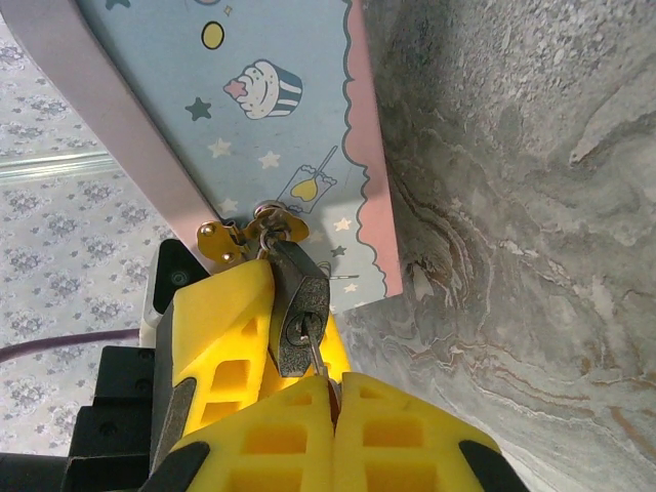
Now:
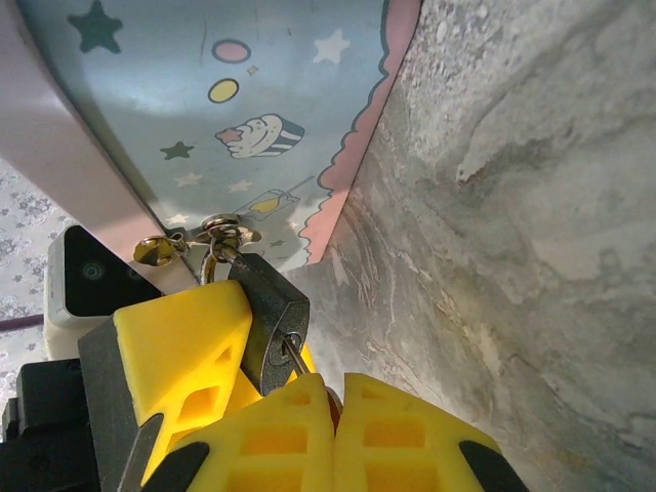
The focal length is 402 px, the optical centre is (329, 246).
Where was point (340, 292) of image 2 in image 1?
[420, 307]
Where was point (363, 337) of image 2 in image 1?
[446, 344]
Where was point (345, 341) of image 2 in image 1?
[420, 358]
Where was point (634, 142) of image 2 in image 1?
out of view
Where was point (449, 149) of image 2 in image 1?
[563, 140]
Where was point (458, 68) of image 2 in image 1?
[574, 78]
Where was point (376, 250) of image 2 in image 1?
[473, 249]
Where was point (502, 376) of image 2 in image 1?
[615, 316]
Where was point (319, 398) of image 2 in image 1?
on the gripper
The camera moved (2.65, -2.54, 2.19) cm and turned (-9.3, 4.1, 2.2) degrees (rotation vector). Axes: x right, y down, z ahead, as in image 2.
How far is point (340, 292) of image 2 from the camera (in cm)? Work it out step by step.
Match in image 1: (420, 307)
Lens distortion: small
With the camera's turn undone = (420, 307) rotated by (9.3, -4.1, -2.2) degrees = (390, 238)
Shift in y = 238 - 292 = -54 px
Pixels from centre = 238 - 246 = -8 px
Depth = (focal length * move down - pixels from centre * move ahead) / shift = (402 * (-2.54) - (-8) * 2.19) / (-54) = (-1021.08 - (-17.52)) / (-54) = -1003.56 / (-54) = 18.6 cm
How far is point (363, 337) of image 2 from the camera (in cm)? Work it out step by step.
Match in image 1: (446, 344)
Lens distortion: small
With the camera's turn undone = (446, 344) rotated by (9.3, -4.1, -2.2) degrees = (415, 272)
Shift in y = 272 - 337 = -65 px
Pixels from centre = 272 - 246 = 26 px
Depth = (focal length * move down - pixels from centre * move ahead) / shift = (402 * (-2.54) - 26 * 2.19) / (-65) = (-1021.08 - 56.94) / (-65) = -1078.02 / (-65) = 16.6 cm
